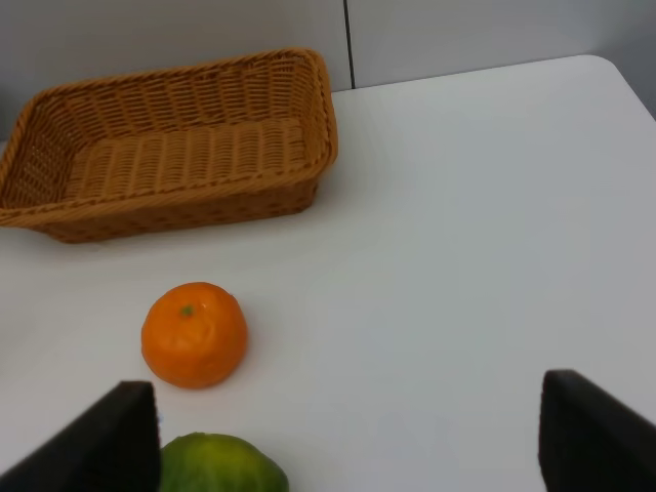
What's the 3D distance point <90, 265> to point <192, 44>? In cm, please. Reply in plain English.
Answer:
The 3D distance between point <90, 265> and point <192, 44> comes to 26.2 cm.
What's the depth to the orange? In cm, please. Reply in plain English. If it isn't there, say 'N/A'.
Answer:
Looking through the camera, the orange is about 40.8 cm away.
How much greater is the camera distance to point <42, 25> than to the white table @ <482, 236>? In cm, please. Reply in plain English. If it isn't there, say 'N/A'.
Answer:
The distance from the camera to point <42, 25> exceeds that to the white table @ <482, 236> by 11.6 cm.
